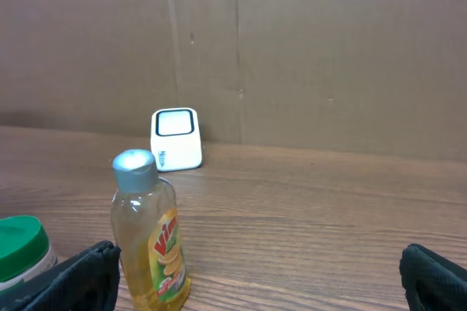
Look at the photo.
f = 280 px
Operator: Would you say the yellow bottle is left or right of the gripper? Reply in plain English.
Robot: left
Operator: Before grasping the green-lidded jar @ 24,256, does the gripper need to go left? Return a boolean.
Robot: true
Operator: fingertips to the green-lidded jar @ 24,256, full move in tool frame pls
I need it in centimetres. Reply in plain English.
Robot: Move 18.6 centimeters to the left, 8.8 centimeters down and 8.8 centimeters forward.
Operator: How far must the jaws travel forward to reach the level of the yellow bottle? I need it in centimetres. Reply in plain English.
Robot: Estimated 10.8 centimeters.
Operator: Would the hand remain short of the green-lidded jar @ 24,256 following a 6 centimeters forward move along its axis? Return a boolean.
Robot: true
